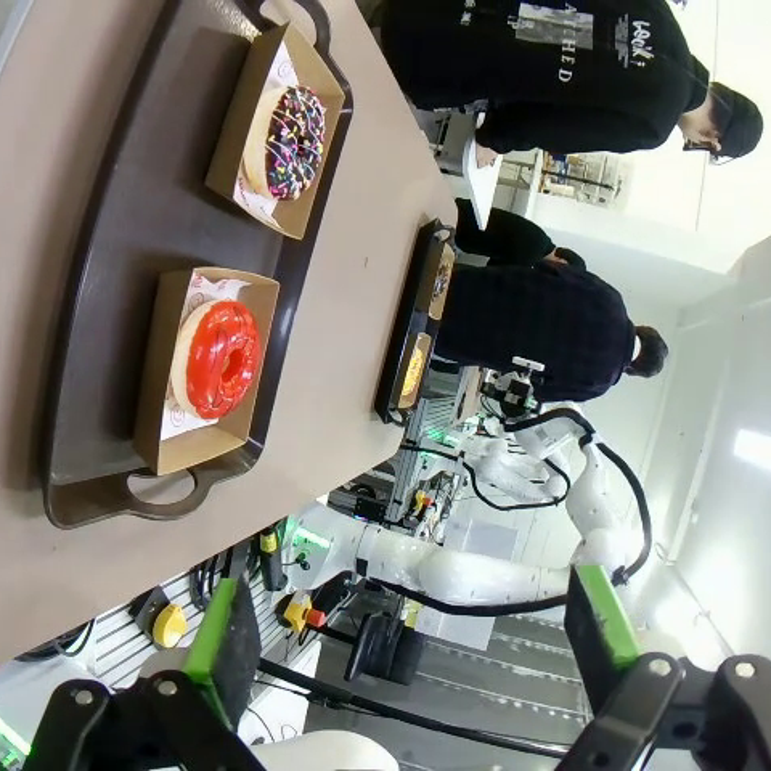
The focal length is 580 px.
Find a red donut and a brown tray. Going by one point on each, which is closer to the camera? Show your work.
Red donut: pixel (217, 354), depth ≈ 40.4 cm
Brown tray: pixel (153, 224), depth ≈ 34.2 cm
Depths: 34.2 < 40.4
Answer: brown tray
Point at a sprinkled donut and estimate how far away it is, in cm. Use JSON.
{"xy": [285, 148], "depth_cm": 40.4}
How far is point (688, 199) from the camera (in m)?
4.50
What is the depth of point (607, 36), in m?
0.92
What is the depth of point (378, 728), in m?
3.82
